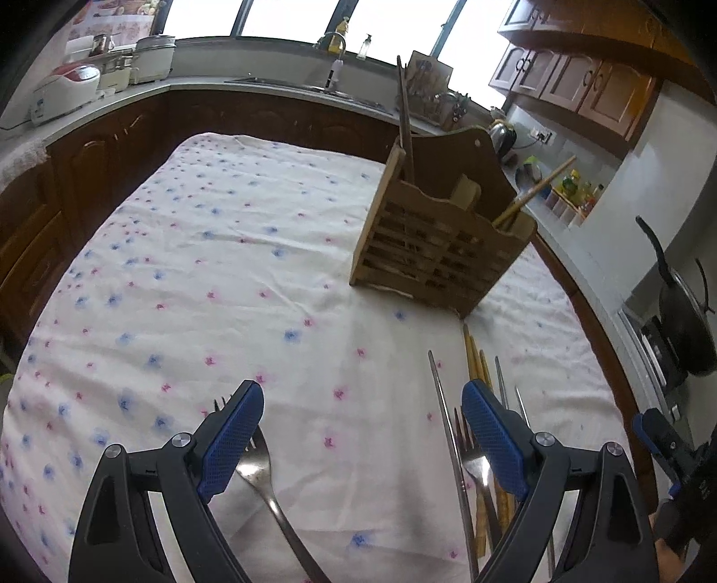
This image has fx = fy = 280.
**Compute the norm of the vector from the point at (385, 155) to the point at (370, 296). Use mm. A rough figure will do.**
1083 mm

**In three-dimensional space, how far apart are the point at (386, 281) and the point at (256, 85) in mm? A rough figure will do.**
1145 mm

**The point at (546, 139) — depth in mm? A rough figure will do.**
1215 mm

